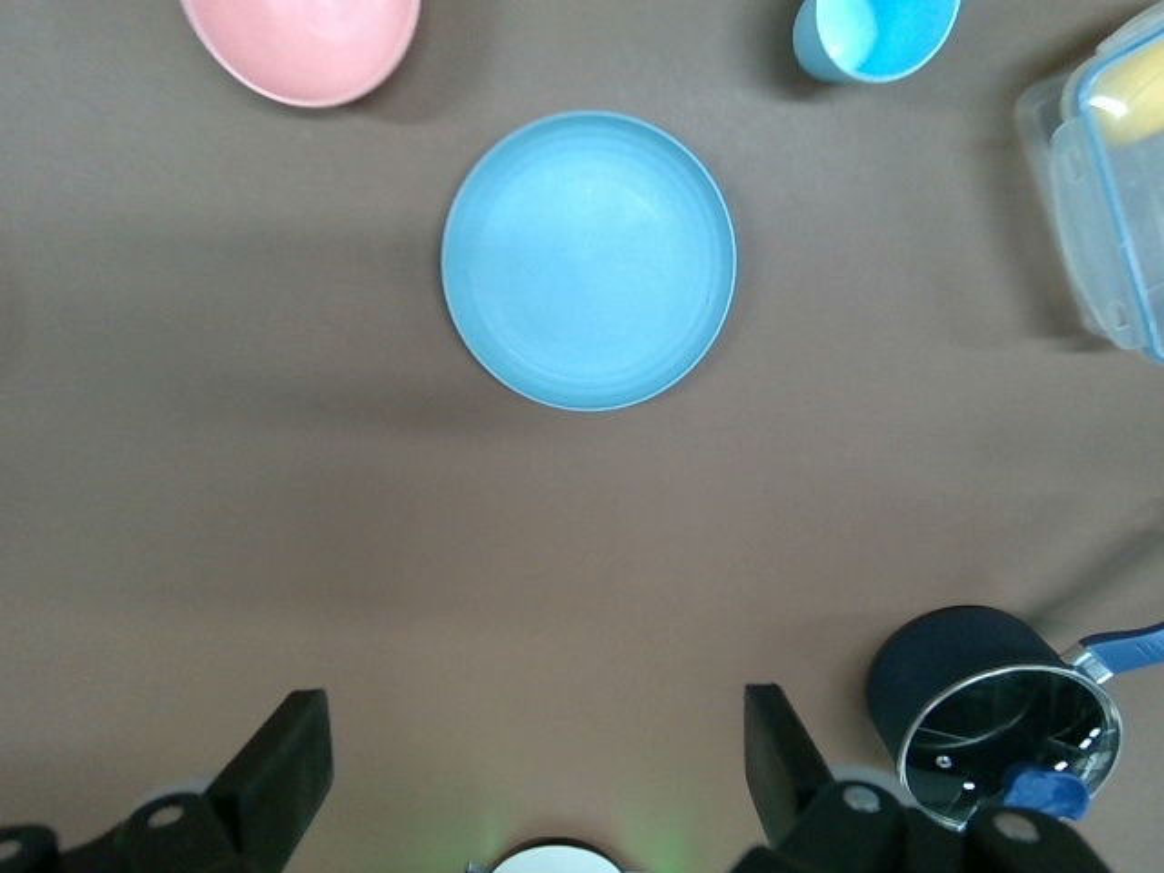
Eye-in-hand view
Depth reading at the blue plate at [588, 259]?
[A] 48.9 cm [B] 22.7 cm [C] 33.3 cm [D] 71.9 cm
[A]
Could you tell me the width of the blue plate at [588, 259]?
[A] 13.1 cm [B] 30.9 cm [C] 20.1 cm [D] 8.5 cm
[C]
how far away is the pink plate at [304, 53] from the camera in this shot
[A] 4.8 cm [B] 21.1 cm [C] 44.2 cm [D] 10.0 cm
[C]
